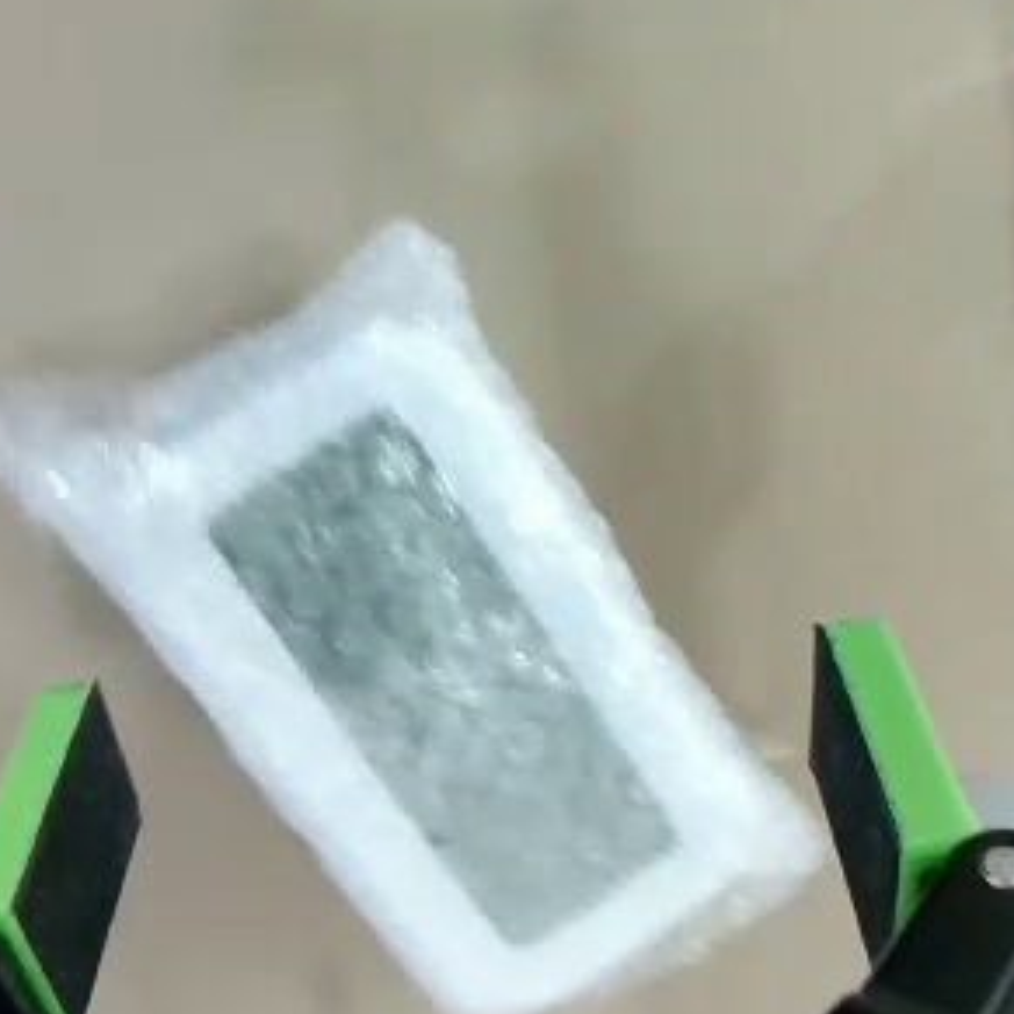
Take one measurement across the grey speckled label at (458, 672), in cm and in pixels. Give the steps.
Real span ≈ 3.9 cm
Opposite edges: (357, 740), (537, 621)
Span in the image = √((537 − 357)² + (740 − 621)²) = 216 px
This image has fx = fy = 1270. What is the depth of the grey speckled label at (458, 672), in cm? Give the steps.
Depth = focal length × real span / span in the image = 1270 × 3.9 / 216 = 22.9 cm
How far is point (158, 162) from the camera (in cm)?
26.6
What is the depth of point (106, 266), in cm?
26.4
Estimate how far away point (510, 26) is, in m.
0.278
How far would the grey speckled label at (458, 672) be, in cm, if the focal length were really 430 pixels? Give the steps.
Depth = focal length × real span / span in the image = 430 × 3.9 / 216 = 7.8 cm
